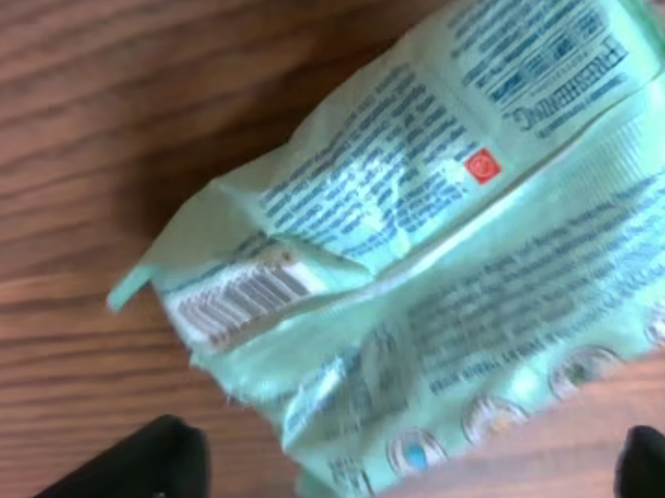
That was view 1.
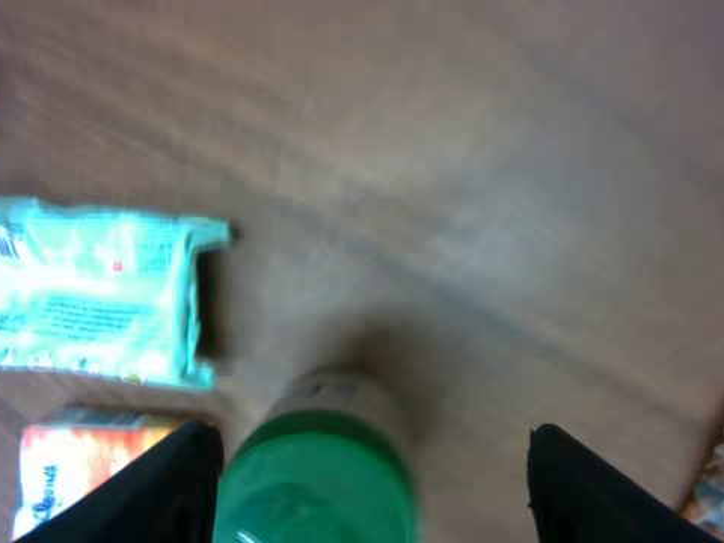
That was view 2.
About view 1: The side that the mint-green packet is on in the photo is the right.
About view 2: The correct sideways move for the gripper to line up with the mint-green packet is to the left.
